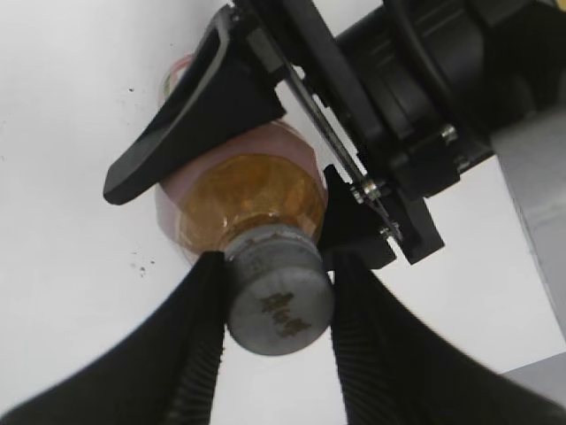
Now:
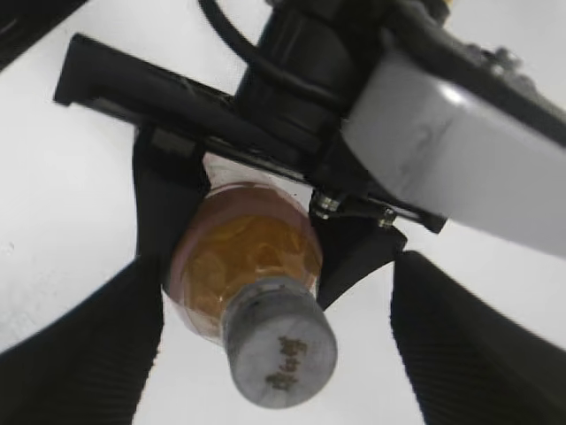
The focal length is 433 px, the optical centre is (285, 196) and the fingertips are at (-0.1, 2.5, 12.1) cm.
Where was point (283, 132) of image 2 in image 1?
[381, 103]
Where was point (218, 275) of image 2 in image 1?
[229, 202]
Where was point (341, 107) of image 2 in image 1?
[449, 111]
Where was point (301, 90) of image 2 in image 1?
[425, 73]
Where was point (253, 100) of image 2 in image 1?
[370, 57]
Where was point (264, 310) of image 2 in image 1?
[281, 256]
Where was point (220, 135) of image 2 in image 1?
[314, 71]
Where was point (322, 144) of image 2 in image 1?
[412, 134]
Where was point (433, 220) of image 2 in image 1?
[415, 251]
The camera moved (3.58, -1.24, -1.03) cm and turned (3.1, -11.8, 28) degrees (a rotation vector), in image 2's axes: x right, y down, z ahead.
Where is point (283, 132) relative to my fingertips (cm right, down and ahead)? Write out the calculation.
Match in image 1: (381, 103)
Lens distortion: small
Without the rotation = (381, 103) rotated by (-3.1, 11.8, -28) degrees = (421, 64)
Shift in x = 421 - 283 = 138 px
Pixels from centre = 421 - 285 = 136 px
Depth = (focal length * move right - pixels from centre * move ahead) / shift = (433 * 3.58 - 136 * (-1.03)) / 138 = (1550.14 - (-140.08)) / 138 = 1690.22 / 138 = 12.2 cm
Right of the camera = (x - centre x) * depth / focal length = (283 - 285) * 12.2 / 433 = -0.1 cm
Down from the camera = (y - centre y) * depth / focal length = (132 - 196) * 12.2 / 433 = -1.8 cm
Offset = (right, down, depth) - fingertips = (-0.1, -1.8, 12.2) - (-0.1, 2.5, 12.1) = (0.0, -4.3, 0.1) cm
Between the fingers? no
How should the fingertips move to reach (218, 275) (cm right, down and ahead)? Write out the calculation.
Match in image 1: (229, 202)
Lens distortion: small
Without the rotation = (229, 202) rotated by (-3.1, 11.8, -28) degrees = (330, 229)
Shift in x = 330 - 218 = 112 px
Pixels from centre = 330 - 285 = 45 px
Depth = (focal length * move right - pixels from centre * move ahead) / shift = (433 * 3.58 - 45 * (-1.03)) / 112 = (1550.14 - (-46.35)) / 112 = 1596.49 / 112 = 14.3 cm
Right of the camera = (x - centre x) * depth / focal length = (218 - 285) * 14.3 / 433 = -2.2 cm
Down from the camera = (y - centre y) * depth / focal length = (275 - 196) * 14.3 / 433 = 2.6 cm
Offset = (right, down, depth) - fingertips = (-2.2, 2.6, 14.3) - (-0.1, 2.5, 12.1) = (-2.1, 0.1, 2.2) cm
Between the fingers? no
